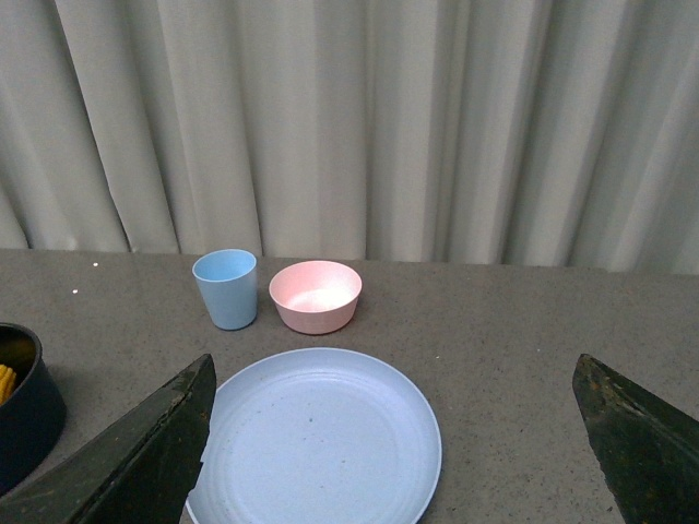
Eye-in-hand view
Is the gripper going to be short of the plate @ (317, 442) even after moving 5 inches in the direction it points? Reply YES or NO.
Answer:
YES
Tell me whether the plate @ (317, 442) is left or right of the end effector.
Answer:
left
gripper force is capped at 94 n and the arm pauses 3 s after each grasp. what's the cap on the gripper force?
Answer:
94 n
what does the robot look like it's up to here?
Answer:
it seems to be moving or arranging dishes and the items in them on a table.
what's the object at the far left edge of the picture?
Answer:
it's a dark round container with something yellow inside.
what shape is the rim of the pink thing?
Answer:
round
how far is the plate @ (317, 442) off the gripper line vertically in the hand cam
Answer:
10.7 inches down
